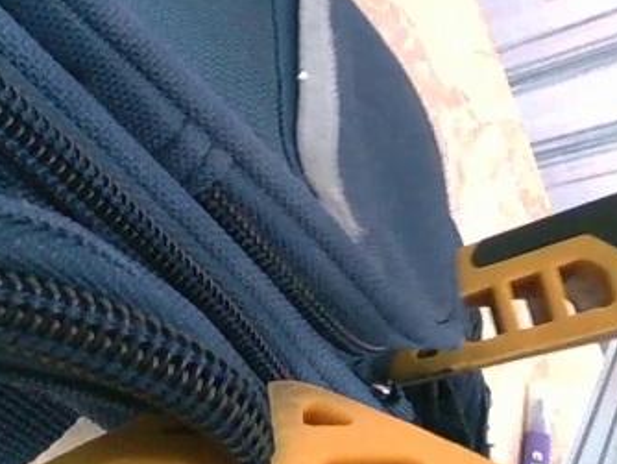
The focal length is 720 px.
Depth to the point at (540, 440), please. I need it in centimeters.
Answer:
Approx. 49.8cm.
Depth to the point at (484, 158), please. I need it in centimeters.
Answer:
Approx. 54.7cm.
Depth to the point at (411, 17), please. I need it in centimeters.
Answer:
Approx. 49.3cm.
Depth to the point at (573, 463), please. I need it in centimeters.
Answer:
Approx. 56.1cm.
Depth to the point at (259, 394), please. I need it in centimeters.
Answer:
Approx. 7.0cm.
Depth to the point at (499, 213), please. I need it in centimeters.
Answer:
Approx. 54.7cm.
